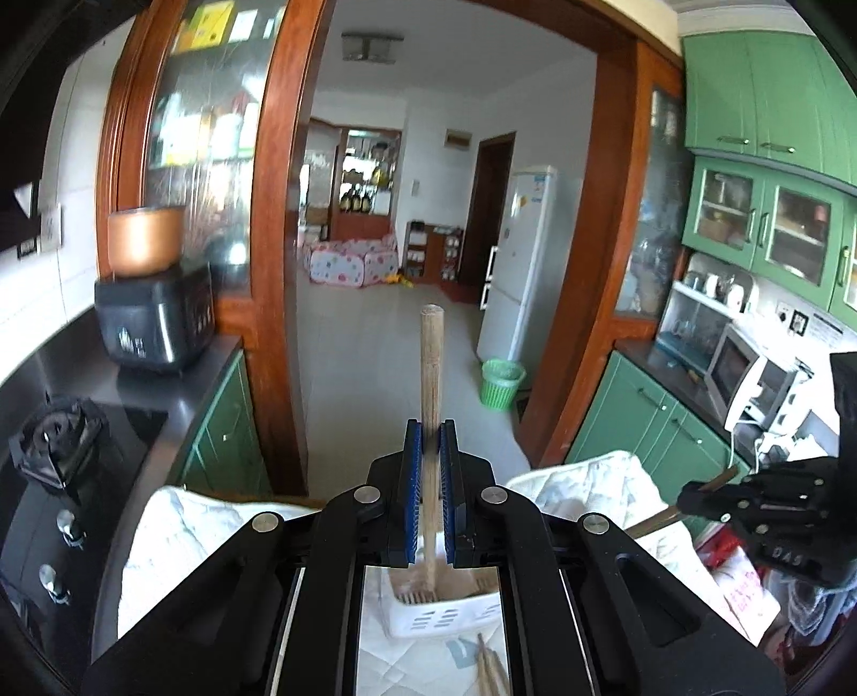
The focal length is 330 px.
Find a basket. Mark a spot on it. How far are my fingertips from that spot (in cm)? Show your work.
Where the fingertips would meet: at (431, 432), depth ≈ 13.1 cm
Basket: at (501, 375), depth ≈ 200.3 cm
Ahead = object depth − fingertip depth = 200.3 − 13.1 = 187.2 cm
Right of the fingertips ≈ 42.8 cm
Down from the fingertips ≈ 14.5 cm
Straight-line distance = √(ahead² + right² + down²) = √(187.2² + 42.8² + 14.5²) = 192.6 cm
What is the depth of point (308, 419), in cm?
167.1
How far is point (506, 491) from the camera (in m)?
0.079
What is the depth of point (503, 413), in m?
1.973
